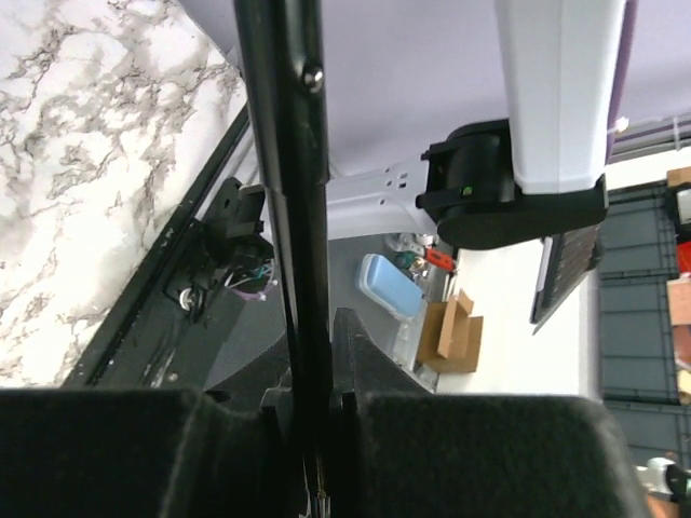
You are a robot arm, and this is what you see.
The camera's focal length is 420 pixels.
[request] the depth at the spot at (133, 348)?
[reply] Relative to the camera, the spot at (133, 348) sits at a depth of 19.2 inches.
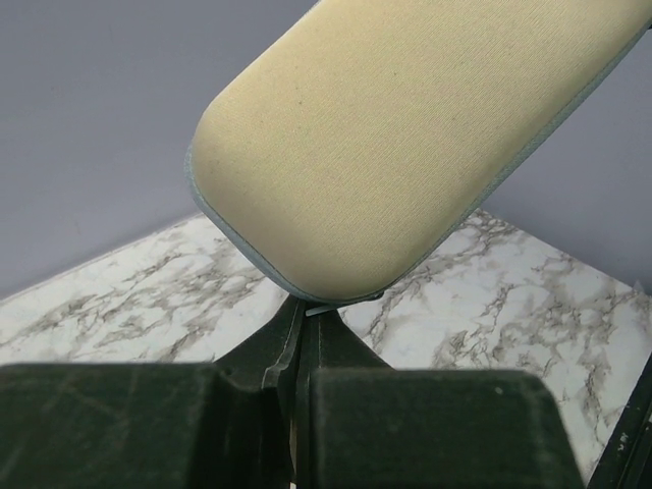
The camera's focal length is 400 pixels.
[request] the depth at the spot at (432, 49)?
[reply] Relative to the camera, the spot at (432, 49) sits at a depth of 3.8 inches.
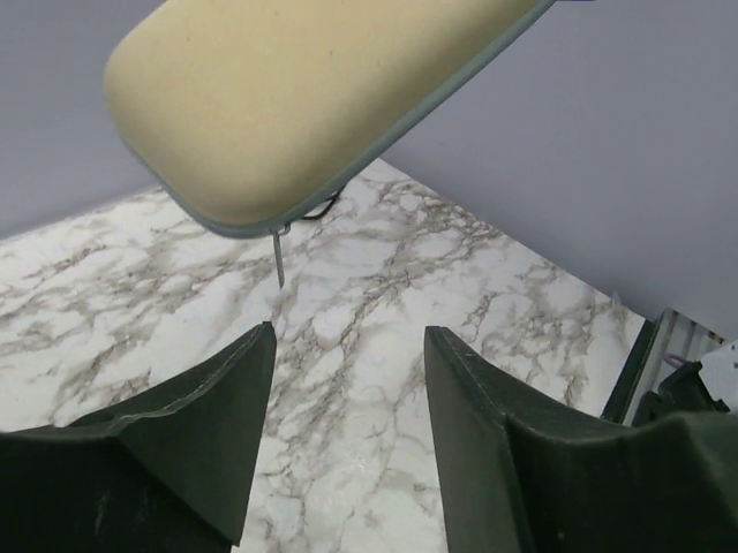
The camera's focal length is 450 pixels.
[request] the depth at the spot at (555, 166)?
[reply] Relative to the camera, the spot at (555, 166) sits at a depth of 29.3 inches.
